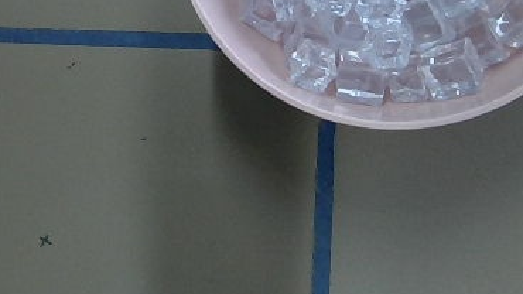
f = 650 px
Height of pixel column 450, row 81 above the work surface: 0.060 m
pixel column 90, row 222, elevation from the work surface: 0.000 m
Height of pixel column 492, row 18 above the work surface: 0.059 m
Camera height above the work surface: 0.388 m
